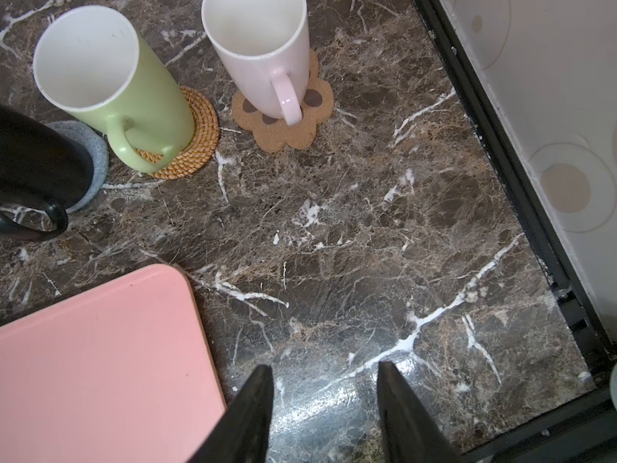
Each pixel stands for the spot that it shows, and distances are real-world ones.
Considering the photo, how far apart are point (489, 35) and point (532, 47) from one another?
63 millimetres

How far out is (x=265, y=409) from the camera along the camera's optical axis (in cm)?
8.6

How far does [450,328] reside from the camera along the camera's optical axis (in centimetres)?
26.2

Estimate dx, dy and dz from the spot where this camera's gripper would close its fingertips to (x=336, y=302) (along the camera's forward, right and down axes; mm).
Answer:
(180, 23, 20)

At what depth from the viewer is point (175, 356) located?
27.9 cm

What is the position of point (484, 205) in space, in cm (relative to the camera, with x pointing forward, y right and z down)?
(27.3, 19.5, -2.6)

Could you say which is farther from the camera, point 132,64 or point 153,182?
point 153,182

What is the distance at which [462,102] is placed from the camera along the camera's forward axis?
292 mm

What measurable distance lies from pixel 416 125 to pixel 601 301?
0.293 meters

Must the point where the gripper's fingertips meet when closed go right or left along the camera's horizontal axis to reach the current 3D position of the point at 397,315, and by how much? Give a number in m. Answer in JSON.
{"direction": "right", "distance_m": 0.087}

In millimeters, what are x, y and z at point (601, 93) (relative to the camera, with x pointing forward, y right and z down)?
(224, 274, -120)

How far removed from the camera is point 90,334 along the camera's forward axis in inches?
11.39

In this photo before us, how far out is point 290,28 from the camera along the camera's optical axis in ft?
0.798

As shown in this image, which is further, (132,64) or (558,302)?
(558,302)

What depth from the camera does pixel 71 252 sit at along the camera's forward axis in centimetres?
30.6

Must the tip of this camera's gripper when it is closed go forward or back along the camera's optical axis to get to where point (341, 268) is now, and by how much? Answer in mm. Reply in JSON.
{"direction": "forward", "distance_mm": 184}

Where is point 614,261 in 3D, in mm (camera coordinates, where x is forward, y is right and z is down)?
(259, 332, 30)

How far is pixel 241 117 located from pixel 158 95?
9.2 cm

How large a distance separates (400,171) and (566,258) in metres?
0.235

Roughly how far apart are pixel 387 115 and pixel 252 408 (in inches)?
11.85

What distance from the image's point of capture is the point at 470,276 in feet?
0.872

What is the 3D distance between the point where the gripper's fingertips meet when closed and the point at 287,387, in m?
0.201

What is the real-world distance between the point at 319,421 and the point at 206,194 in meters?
0.255

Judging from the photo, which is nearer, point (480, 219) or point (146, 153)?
point (480, 219)

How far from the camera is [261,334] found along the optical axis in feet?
0.910
